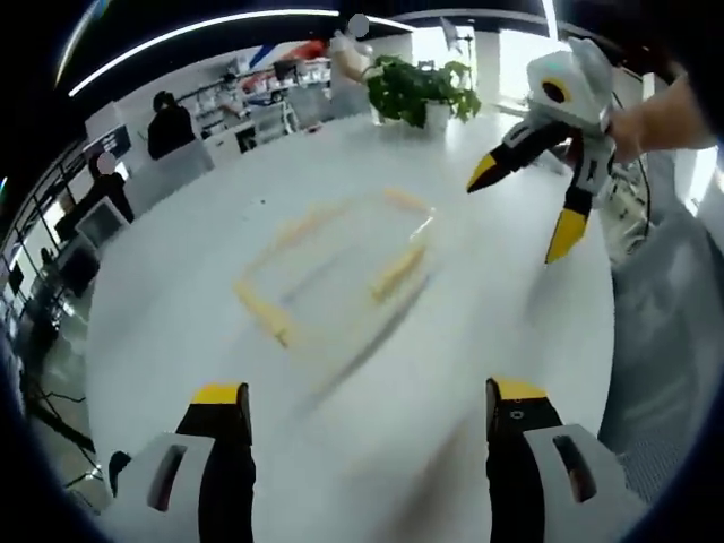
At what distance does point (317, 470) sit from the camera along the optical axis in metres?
0.13

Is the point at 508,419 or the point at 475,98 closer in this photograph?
the point at 508,419

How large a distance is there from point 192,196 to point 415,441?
0.81 meters

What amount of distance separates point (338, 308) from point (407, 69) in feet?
2.34

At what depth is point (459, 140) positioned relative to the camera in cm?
63.9

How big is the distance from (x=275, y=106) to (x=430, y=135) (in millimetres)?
2665

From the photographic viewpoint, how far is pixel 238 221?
1.275 feet

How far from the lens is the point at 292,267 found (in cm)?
28.2

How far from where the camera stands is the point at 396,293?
0.783 feet

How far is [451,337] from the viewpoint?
19.8cm

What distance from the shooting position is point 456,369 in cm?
17.7

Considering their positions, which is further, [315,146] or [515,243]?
[315,146]

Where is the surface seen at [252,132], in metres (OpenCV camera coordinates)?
(-1.385, -1.674, 2.301)

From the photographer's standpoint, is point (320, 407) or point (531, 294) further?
point (531, 294)

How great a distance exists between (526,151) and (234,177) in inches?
28.46

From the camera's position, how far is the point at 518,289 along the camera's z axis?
22.5cm

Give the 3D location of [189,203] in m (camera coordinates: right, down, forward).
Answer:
(-0.514, -0.199, 0.532)
